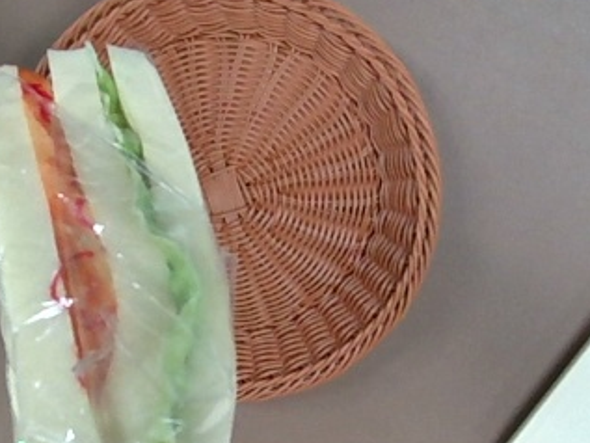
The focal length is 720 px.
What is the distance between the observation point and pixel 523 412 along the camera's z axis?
0.566m

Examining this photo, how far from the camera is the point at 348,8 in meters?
0.498

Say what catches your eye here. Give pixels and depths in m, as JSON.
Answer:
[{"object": "empty basket", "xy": [319, 166], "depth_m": 0.511}, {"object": "sandwich", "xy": [107, 298], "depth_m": 0.115}]

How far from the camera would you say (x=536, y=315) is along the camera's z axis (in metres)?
0.546

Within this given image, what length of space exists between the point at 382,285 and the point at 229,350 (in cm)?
39.1

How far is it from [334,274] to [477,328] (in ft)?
0.382

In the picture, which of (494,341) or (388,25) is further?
(494,341)

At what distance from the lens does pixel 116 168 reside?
124 mm

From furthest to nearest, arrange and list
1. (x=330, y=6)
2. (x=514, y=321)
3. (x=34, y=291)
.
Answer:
(x=514, y=321) → (x=330, y=6) → (x=34, y=291)

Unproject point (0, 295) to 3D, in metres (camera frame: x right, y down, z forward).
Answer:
(-0.048, 0.012, 0.114)

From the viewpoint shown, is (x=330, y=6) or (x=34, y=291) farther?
(x=330, y=6)

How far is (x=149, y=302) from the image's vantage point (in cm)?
11.6

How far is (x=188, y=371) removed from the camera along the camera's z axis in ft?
0.378

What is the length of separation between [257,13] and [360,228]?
163 millimetres

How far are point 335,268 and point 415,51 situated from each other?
16.0 cm

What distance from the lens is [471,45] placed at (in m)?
0.501

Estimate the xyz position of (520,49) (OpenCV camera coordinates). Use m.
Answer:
(0.148, -0.114, 0.500)

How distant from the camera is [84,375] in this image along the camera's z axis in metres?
0.111
